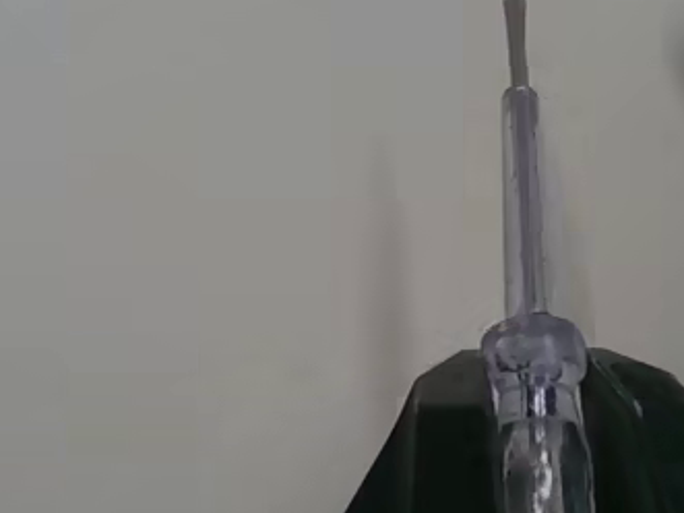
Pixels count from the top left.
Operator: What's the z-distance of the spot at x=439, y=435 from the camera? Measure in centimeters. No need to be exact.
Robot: Approximately 7 cm.
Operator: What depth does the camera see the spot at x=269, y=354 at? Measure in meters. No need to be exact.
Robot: Approximately 0.16 m.
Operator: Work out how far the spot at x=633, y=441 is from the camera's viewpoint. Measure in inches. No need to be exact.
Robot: Approximately 3 in.
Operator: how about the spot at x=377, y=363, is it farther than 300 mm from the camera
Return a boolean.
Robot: False
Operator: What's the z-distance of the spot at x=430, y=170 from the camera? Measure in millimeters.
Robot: Approximately 180 mm.
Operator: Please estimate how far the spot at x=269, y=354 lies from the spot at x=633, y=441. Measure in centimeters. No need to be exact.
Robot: Approximately 10 cm.
